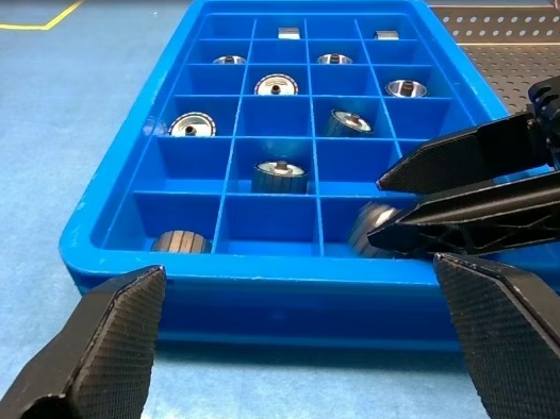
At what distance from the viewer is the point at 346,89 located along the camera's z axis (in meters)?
0.31

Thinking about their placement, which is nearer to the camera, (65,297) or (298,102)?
(65,297)

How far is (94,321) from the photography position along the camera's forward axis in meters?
0.07

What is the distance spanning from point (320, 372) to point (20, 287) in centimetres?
16.2

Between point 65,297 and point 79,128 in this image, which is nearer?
point 65,297

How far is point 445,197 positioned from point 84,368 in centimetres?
12.0

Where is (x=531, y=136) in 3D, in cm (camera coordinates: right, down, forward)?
(10.8, -3.1, 18.4)

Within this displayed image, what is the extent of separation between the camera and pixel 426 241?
0.15 m

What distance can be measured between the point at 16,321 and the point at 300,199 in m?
0.15

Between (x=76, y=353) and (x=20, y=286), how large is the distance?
18.6 centimetres

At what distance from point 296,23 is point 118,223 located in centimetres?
26.0

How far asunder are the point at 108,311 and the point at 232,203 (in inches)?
5.49

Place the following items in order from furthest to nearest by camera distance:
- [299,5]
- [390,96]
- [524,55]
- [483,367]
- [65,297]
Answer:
1. [524,55]
2. [299,5]
3. [390,96]
4. [65,297]
5. [483,367]

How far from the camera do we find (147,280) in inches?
3.55

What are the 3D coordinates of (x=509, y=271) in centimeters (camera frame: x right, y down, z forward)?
(4.4, 1.2, 8.1)

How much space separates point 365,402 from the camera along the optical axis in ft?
0.56

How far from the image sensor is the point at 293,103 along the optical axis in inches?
10.92

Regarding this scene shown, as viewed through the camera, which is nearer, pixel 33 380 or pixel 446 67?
pixel 33 380

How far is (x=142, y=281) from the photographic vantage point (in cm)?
8.7

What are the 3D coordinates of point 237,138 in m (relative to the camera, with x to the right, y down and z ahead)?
(-0.024, -0.041, 0.243)

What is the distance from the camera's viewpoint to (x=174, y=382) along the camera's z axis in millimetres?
175

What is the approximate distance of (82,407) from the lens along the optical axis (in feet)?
0.20

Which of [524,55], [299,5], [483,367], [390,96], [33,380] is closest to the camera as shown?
[33,380]
